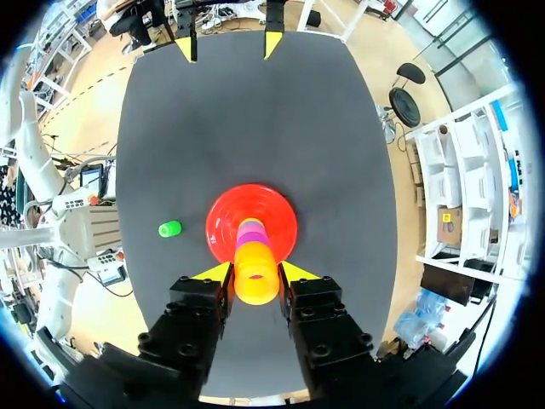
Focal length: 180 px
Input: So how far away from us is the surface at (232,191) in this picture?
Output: 12.7 inches
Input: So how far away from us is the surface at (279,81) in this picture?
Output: 14.1 inches
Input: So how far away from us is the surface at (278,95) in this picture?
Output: 14.0 inches
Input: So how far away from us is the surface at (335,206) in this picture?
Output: 13.8 inches
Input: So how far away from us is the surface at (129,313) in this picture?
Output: 38.8 inches
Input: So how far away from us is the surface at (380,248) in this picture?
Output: 13.9 inches
